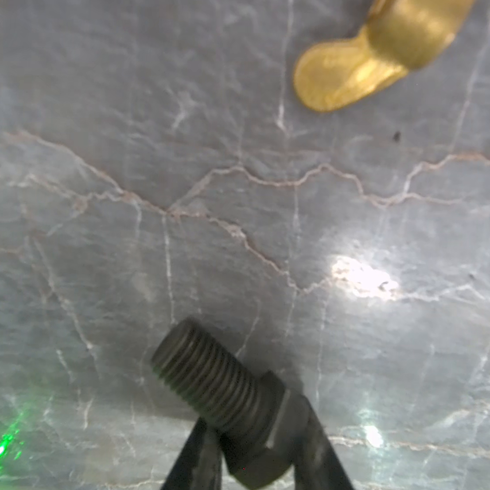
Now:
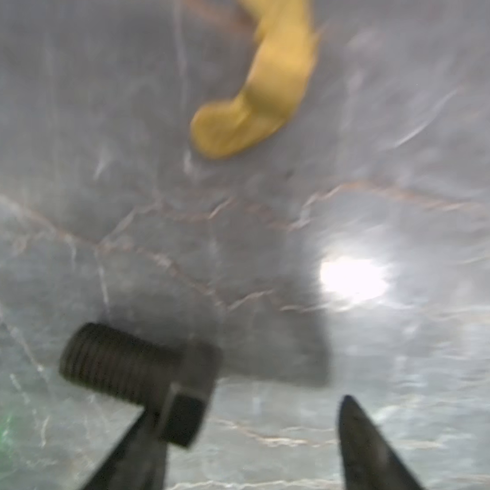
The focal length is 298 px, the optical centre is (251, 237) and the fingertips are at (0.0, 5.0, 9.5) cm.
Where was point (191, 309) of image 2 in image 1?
[260, 289]
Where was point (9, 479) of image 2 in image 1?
[46, 459]
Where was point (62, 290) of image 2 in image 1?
[122, 260]
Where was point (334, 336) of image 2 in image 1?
[414, 329]
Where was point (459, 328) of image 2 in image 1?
out of view
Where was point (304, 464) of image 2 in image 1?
[358, 466]
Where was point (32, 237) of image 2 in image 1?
[94, 197]
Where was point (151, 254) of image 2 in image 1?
[225, 224]
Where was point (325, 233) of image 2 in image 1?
[426, 210]
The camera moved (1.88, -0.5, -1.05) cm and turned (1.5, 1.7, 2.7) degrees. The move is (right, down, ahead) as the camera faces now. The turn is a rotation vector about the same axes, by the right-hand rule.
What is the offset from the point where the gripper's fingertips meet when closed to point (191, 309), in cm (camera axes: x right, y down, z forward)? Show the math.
In image 1: (260, 289)
Lens distortion: small
Corrected for the turn = (260, 289) rotated by (-1.5, -1.7, -2.7) degrees = (254, 297)
Disparity in x = 254 − 191 = 63 px
Pixels from centre = 254 − 251 = 3 px
Depth = (focal length × move right − pixels from centre × move ahead) ÷ disparity = (298 × 1.88 − 3 × (-1.05)) ÷ 63 = (560.24 − (-3.15)) ÷ 63 = 563.39 ÷ 63 = 8.9 cm
Right of the camera ≈ -1.8 cm
Down from the camera ≈ 2.0 cm
From the fingertips = (right, down, depth) − fingertips = (-1.8, 2.0, 8.9) − (0.0, 5.0, 9.5) = (-1.8, -3.0, -0.6) cm
Would the fingertips close on that exact spot? no
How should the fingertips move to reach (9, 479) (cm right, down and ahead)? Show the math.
In image 1: (46, 459)
Lens distortion: small
Corrected for the turn = (46, 459) rotated by (-1.5, -1.7, -2.7) degrees = (40, 486)
Disparity in x = 40 − 9 = 31 px
Pixels from centre = 40 − 251 = -211 px
Depth = (focal length × move right − pixels from centre × move ahead) ÷ disparity = (298 × 1.88 − (-211) × (-1.05)) ÷ 31 = (560.24 − 221.55) ÷ 31 = 338.69 ÷ 31 = 10.9 cm
Right of the camera ≈ -8.9 cm
Down from the camera ≈ 8.3 cm
From the fingertips = (right, down, depth) − fingertips = (-8.9, 8.3, 10.9) − (0.0, 5.0, 9.5) = (-8.9, 3.3, 1.4) cm
Would the fingertips close on that exact spot? no
